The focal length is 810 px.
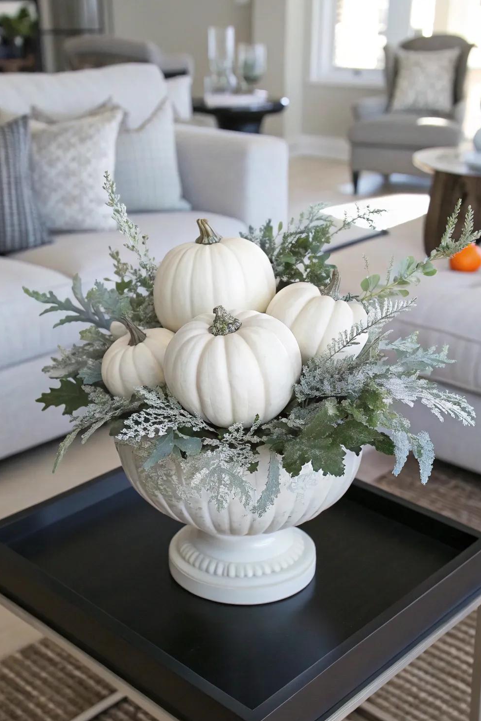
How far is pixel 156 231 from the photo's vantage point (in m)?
2.54

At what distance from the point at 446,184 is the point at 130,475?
2.55m

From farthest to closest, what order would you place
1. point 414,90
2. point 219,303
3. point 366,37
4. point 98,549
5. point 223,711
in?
point 366,37, point 414,90, point 98,549, point 219,303, point 223,711

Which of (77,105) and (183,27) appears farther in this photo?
(183,27)

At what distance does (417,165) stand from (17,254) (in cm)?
168

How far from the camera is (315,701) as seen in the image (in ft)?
2.81

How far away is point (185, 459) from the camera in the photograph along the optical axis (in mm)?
870

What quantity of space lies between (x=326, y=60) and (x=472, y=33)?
1.19 metres

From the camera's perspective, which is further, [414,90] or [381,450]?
[414,90]

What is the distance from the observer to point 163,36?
722cm

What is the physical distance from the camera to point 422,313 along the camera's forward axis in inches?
78.5

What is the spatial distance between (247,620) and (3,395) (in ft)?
3.95

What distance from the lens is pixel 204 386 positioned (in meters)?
0.85

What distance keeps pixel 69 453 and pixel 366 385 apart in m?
1.44

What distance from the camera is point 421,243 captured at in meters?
3.92

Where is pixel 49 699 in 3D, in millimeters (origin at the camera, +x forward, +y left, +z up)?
(1387, 327, -578)

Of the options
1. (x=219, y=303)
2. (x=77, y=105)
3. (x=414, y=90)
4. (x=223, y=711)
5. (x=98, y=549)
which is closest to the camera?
(x=223, y=711)

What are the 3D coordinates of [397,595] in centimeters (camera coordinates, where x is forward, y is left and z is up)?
(105, -20, -30)

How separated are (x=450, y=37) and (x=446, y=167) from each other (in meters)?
2.53

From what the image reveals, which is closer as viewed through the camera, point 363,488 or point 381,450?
point 381,450

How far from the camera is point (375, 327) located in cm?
93

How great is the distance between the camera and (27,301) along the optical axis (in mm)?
2054

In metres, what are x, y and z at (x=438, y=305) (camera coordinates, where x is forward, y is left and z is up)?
(1.98, -0.48, 0.13)
